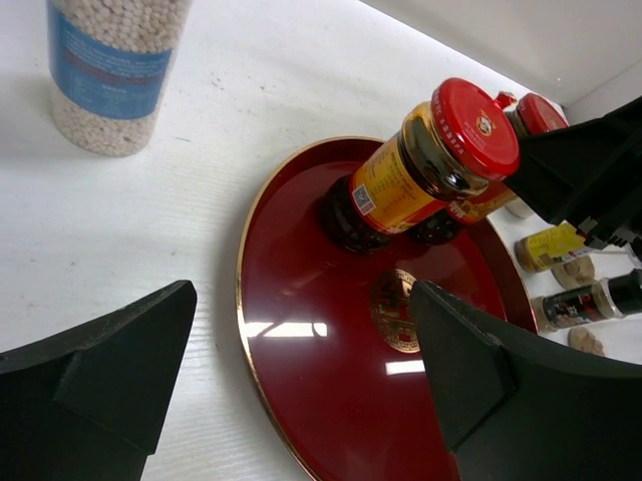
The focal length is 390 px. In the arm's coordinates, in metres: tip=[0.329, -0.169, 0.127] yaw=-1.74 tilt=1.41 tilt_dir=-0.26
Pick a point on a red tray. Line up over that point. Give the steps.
Red tray: at (328, 336)
Going straight down, the gripper lands at: (210, 351)
Error right in the picture ~ 0.081 m
Error up in the picture ~ 0.021 m
Picture right, in the arm's axes = (cos(yaw), sin(yaw)) = (cos(-1.74), sin(-1.74)) = (-0.168, -0.986)
Picture up, in the arm's axes = (-sin(yaw), cos(yaw)) = (0.986, -0.168)
Move = error right * picture right + error up * picture up = 0.081 * (-0.168, -0.986) + 0.021 * (0.986, -0.168) = (0.007, -0.083) m
New position = tip + move = (0.329, -0.169) + (0.007, -0.083) = (0.336, -0.252) m
Distance to move = sqrt(0.007**2 + (-0.083)**2) = 0.083 m
Lined up to begin with (within 0.02 m)? 0.083 >= 0.02, so no
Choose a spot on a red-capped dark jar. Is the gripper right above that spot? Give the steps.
Red-capped dark jar: at (455, 142)
Going straight down, the gripper lands at: (210, 351)
Error right in the picture ~ 0.076 m
Error up in the picture ~ 0.090 m
Picture right, in the arm's axes = (cos(yaw), sin(yaw)) = (cos(-1.74), sin(-1.74)) = (-0.168, -0.986)
Picture up, in the arm's axes = (-sin(yaw), cos(yaw)) = (0.986, -0.168)
Move = error right * picture right + error up * picture up = 0.076 * (-0.168, -0.986) + 0.090 * (0.986, -0.168) = (0.076, -0.090) m
New position = tip + move = (0.329, -0.169) + (0.076, -0.090) = (0.405, -0.259) m
Distance to move = sqrt(0.076**2 + (-0.090)**2) = 0.118 m
Lined up (within 0.02 m)? 0.118 >= 0.02, so no
